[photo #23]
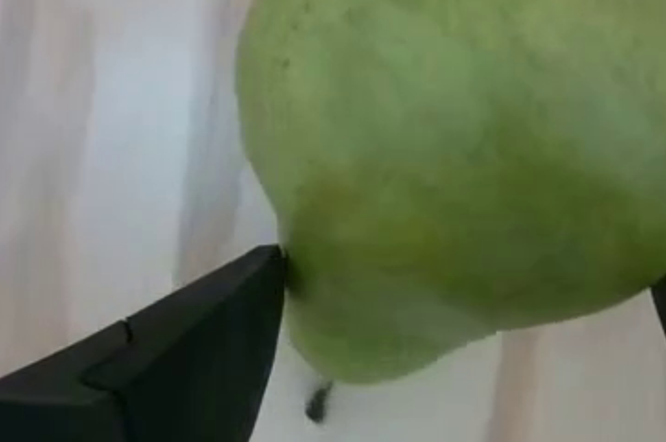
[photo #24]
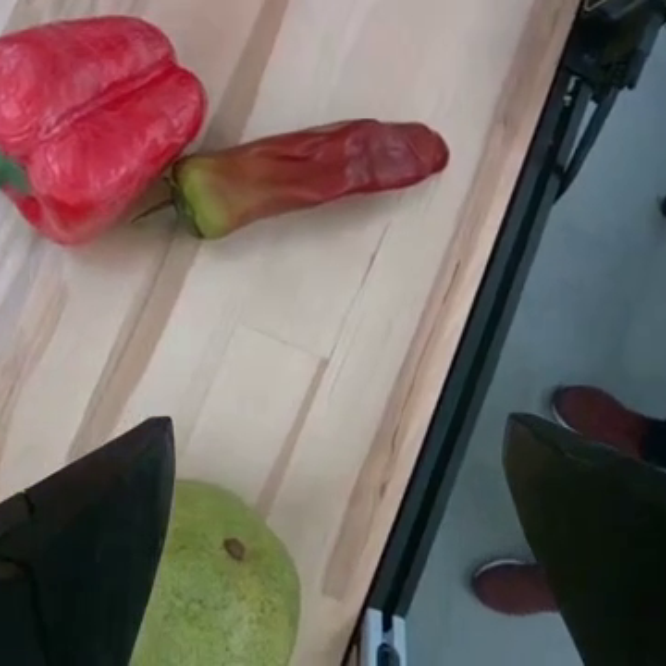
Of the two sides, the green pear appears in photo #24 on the left.
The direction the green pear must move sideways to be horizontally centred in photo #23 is left.
